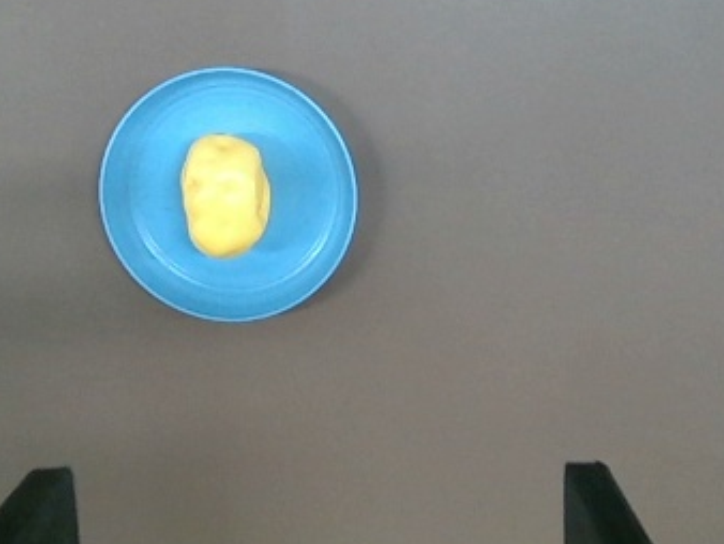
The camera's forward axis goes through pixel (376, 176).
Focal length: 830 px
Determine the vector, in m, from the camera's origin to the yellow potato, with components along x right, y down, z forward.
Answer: (-0.108, 0.006, 0.599)
